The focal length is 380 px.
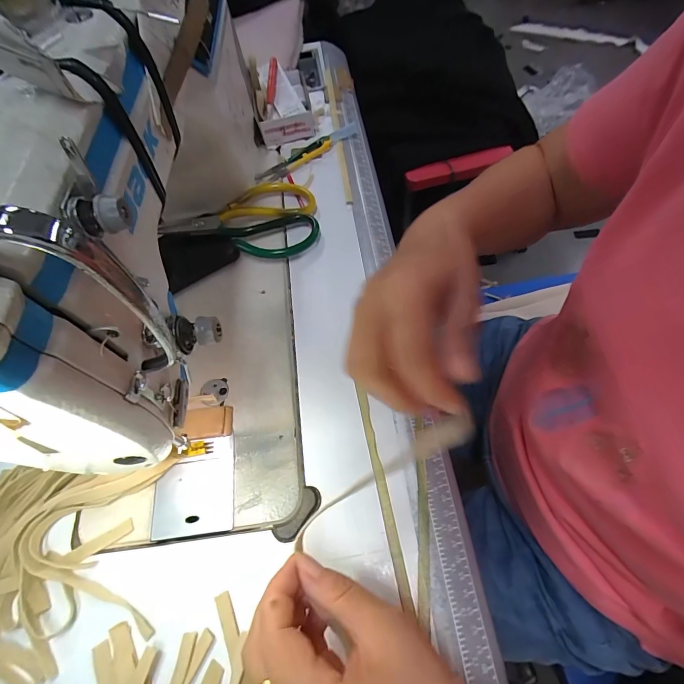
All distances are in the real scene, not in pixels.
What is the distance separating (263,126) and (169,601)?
48.8 cm

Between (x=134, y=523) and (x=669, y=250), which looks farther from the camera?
(x=134, y=523)

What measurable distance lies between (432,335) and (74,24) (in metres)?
0.241

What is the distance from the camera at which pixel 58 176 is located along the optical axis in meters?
0.148

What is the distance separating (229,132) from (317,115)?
18.0cm

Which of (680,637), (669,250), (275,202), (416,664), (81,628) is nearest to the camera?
(416,664)

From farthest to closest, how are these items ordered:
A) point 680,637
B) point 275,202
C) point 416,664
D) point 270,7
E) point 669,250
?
point 270,7 > point 275,202 > point 680,637 > point 669,250 > point 416,664

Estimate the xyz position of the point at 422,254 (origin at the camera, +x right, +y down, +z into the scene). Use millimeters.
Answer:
(46, -50, 215)

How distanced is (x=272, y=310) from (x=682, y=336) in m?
0.301

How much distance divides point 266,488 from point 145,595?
0.350 ft

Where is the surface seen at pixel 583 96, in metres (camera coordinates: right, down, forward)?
(0.967, -0.984, 1.513)

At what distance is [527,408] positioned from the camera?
350 mm

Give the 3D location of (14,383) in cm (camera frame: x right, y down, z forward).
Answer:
(-11.2, 1.4, 12.9)

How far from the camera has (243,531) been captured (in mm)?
281

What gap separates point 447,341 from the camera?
7.65 inches

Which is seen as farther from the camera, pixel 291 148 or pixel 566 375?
pixel 291 148

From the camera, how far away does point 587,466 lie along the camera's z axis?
0.943ft

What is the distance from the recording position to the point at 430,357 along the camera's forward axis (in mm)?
192

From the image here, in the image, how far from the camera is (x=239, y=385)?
0.334 m

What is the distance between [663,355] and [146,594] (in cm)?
36.1

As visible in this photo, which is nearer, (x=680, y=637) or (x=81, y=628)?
(x=81, y=628)

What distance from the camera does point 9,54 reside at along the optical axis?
140 mm

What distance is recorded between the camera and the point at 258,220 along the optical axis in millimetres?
415
